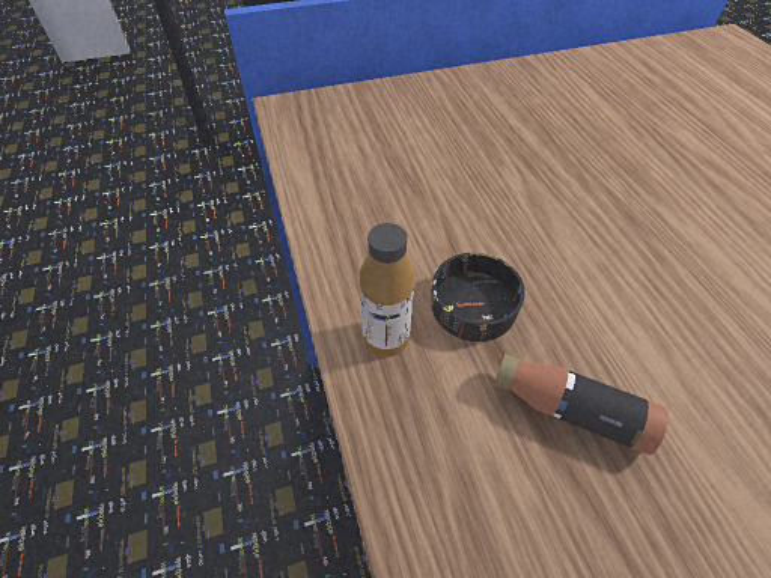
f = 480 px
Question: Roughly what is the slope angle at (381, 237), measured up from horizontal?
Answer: 0 deg

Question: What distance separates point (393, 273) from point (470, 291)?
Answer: 155 millimeters

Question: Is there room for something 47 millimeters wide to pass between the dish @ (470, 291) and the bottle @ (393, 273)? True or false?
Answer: false

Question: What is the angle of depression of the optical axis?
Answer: 52 deg

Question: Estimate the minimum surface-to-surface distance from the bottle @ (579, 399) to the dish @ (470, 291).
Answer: 29 millimeters

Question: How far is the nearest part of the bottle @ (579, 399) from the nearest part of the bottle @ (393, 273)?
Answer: 89 millimeters

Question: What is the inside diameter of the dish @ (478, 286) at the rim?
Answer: 84 millimeters

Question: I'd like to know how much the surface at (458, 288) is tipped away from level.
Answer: 0 deg

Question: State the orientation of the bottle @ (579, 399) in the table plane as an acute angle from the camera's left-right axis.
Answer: 25 deg

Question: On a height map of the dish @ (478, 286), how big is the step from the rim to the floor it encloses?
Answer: 27 millimeters

